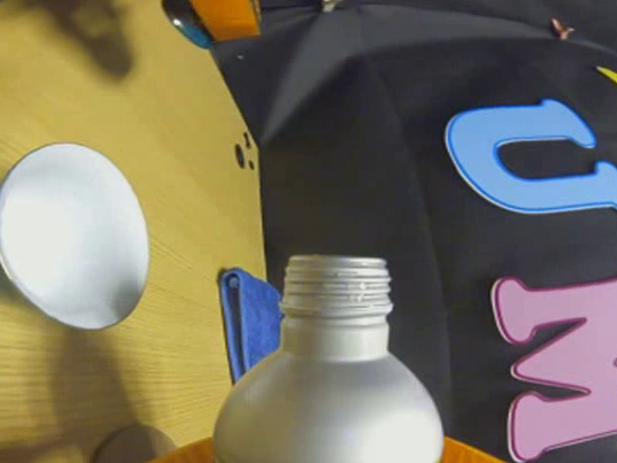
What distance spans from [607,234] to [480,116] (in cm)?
30.3

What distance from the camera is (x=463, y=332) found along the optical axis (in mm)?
481

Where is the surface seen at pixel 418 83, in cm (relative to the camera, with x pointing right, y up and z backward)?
(17.1, 28.2, -53.4)

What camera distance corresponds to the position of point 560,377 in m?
0.402

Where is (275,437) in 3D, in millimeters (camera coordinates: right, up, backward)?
(-8, -54, -72)

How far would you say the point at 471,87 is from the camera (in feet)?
1.727

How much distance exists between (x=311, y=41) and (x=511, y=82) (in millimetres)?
346

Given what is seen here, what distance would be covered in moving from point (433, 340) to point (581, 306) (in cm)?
24.7

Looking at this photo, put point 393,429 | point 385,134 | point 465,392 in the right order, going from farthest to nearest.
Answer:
point 385,134 → point 465,392 → point 393,429

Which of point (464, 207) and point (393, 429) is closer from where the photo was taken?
point (393, 429)

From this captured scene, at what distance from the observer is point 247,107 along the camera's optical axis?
61.4cm

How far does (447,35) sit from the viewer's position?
1.665 feet

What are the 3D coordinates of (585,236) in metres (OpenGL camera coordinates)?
(0.441, 0.017, -0.467)

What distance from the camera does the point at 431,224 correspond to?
55.0cm

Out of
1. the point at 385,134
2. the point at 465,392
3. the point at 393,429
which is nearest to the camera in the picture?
the point at 393,429

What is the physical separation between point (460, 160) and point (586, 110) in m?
0.306

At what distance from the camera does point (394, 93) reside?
54.6 centimetres

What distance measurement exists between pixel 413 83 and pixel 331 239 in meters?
0.327

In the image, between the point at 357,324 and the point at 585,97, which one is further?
the point at 585,97

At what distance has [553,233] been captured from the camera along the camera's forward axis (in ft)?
1.593

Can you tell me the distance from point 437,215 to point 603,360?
1.230ft

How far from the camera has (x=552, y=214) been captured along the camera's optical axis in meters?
0.490
